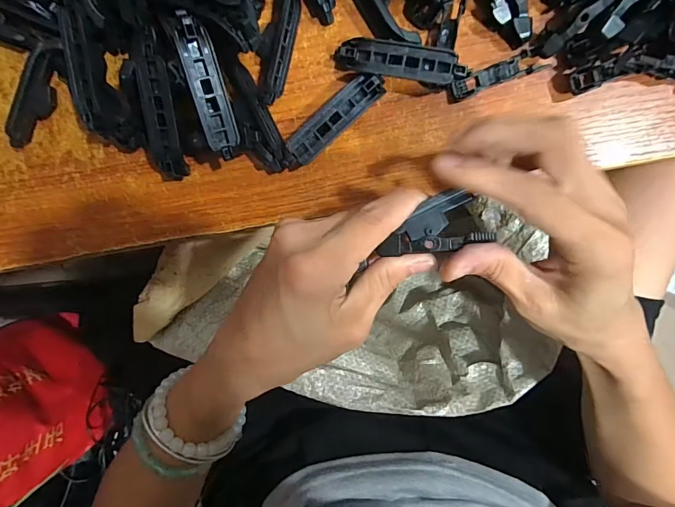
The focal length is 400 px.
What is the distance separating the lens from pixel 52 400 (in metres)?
0.526

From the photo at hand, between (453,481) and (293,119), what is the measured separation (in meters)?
0.280

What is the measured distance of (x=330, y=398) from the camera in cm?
32.3

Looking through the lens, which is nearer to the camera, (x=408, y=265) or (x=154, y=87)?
(x=408, y=265)

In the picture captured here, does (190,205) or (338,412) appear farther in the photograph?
(338,412)

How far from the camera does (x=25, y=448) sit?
485 millimetres

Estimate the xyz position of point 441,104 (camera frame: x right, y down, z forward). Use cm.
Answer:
(6.4, -9.1, 24.2)

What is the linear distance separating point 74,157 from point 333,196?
0.591 feet

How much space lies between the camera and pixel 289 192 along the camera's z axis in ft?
0.848

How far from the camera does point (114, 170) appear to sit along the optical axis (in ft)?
0.875

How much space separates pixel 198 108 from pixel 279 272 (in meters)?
0.115

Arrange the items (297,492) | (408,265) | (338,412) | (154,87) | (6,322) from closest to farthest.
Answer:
(408,265) → (154,87) → (297,492) → (338,412) → (6,322)

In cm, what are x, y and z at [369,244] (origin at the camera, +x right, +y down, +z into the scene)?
(1.4, -0.4, 17.1)

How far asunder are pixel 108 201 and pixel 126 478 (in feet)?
0.604

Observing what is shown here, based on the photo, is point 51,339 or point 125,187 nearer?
point 125,187

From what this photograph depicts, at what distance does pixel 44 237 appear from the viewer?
276 mm

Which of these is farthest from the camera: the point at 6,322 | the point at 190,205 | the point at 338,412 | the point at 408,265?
the point at 6,322

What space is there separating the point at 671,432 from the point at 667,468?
0.078 ft

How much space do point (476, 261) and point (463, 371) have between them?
20.1 centimetres

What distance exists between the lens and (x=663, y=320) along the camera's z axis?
34.03 inches

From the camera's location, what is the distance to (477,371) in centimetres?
34.7

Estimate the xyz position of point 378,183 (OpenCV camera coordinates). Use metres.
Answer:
(0.026, -0.044, 0.252)

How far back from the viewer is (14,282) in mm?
911
